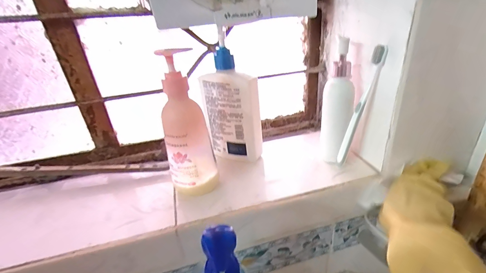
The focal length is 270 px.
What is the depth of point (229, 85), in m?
0.396
